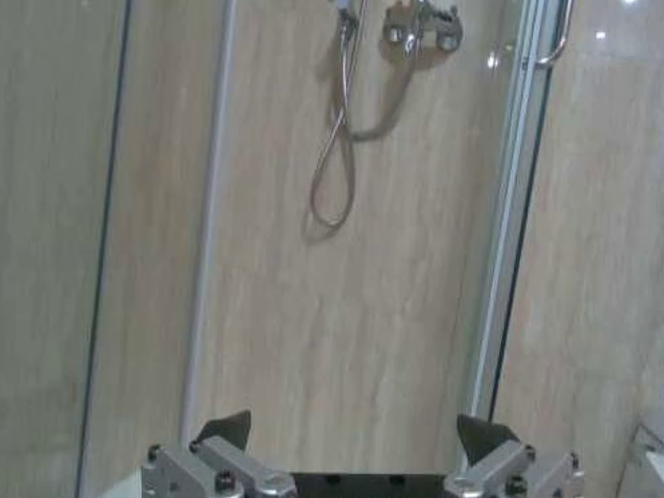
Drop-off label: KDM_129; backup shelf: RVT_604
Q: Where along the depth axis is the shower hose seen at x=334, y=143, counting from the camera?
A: 1.19 meters
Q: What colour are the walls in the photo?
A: Beige.
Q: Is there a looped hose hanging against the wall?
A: Yes, there is.
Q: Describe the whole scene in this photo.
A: The photo looks into a shower with beige, streaky walls and glass panels. A shiny metal tap and a hanging, looped hose are mounted on the wall near the top. The two jaws of a gripper show along the bottom edge.
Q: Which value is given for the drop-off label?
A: The drop-off label is KDM_129.
